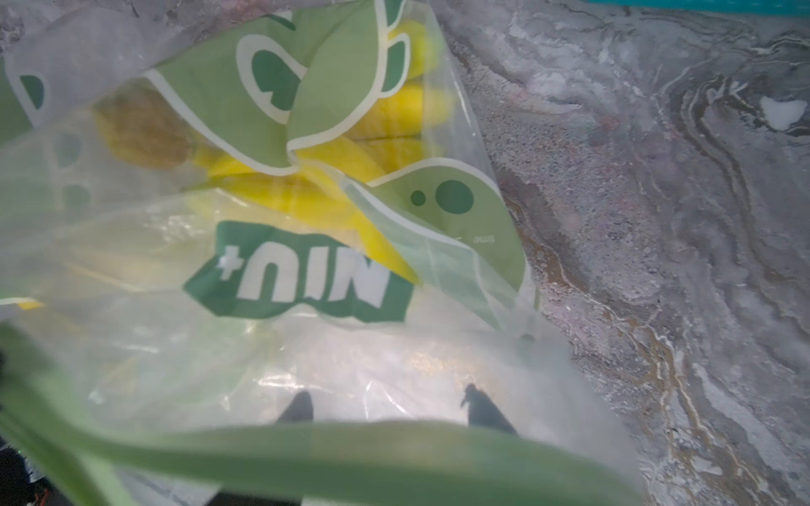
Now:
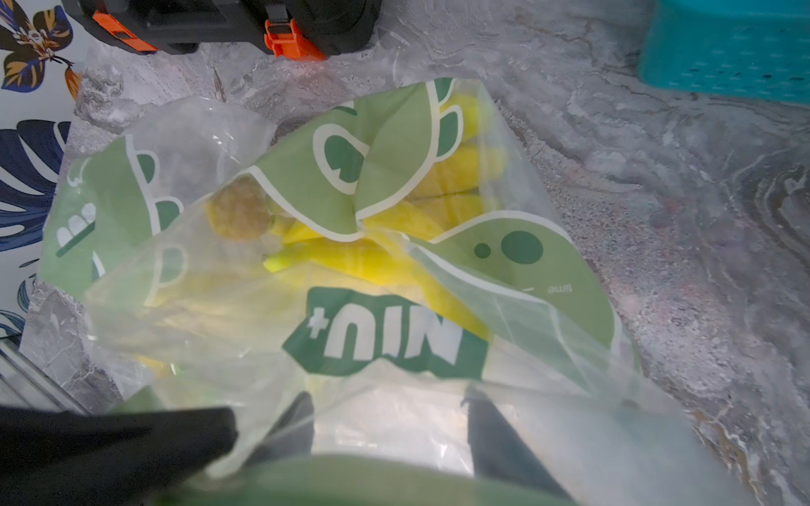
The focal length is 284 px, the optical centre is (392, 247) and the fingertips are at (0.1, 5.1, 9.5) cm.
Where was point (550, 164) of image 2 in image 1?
[494, 89]
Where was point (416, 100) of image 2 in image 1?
[362, 19]
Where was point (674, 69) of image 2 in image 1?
out of view
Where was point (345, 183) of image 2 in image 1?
[278, 110]
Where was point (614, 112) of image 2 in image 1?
[554, 32]
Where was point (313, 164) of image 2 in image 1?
[236, 81]
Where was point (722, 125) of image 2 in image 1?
[652, 40]
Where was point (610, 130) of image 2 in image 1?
[550, 50]
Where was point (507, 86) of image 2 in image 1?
[450, 10]
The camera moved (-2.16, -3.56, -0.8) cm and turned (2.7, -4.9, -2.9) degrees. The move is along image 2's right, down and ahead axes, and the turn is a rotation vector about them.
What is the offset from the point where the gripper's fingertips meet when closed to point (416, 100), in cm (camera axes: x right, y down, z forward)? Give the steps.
Same point in image 1: (362, 19)
Lens distortion: small
Corrected for the turn = (362, 19) rotated by (-2.7, 4.9, 2.9) degrees = (398, 40)
Disparity in y = 40 - 100 = -60 px
Pixels from centre = 40 - 247 = -207 px
Depth = (focal length * move down - pixels from centre * move ahead) / disparity = (284 * (-3.56) - (-207) * (-0.8)) / (-60) = (-1011.04 - 165.6) / (-60) = -1176.64 / (-60) = 19.6 cm
Right of the camera ~ 1.7 cm
Down from the camera ~ -9.6 cm
From the fingertips = (right, down, depth) - fingertips = (1.7, -9.6, 19.6) - (0.1, 5.1, 9.5) = (1.6, -14.7, 10.1) cm
Would the fingertips close on that exact spot? no
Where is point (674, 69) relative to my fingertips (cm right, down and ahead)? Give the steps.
Same point in image 1: out of view, so can't triangulate
Depth ~ 17.2 cm
Right of the camera ~ 17.2 cm
Down from the camera ~ -10.1 cm
From the fingertips = (right, down, depth) - fingertips = (17.2, -10.1, 17.2) - (0.1, 5.1, 9.5) = (17.1, -15.2, 7.7) cm
Would the fingertips close on that exact spot? no
